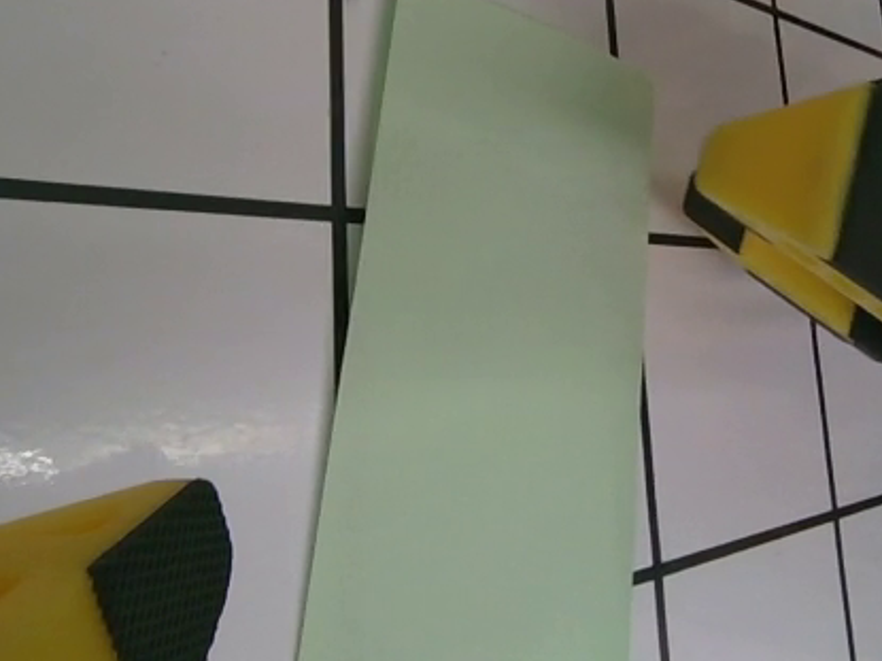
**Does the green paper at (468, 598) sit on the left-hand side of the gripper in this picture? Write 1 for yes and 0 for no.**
1

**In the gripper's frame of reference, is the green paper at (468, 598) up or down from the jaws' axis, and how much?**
10.1 cm down

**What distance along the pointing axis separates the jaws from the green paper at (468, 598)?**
7.2 cm

